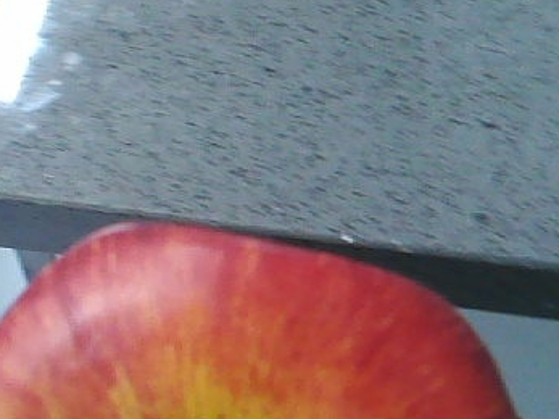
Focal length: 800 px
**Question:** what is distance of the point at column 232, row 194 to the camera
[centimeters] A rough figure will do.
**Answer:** 31 cm

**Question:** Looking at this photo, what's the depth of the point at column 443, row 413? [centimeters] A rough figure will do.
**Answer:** 8 cm

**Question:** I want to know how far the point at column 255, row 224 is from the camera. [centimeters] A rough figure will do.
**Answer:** 30 cm

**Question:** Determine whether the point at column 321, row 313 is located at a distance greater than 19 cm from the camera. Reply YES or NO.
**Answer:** NO

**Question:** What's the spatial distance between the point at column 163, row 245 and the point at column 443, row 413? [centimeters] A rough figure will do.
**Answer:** 3 cm

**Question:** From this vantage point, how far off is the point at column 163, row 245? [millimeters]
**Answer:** 88 mm

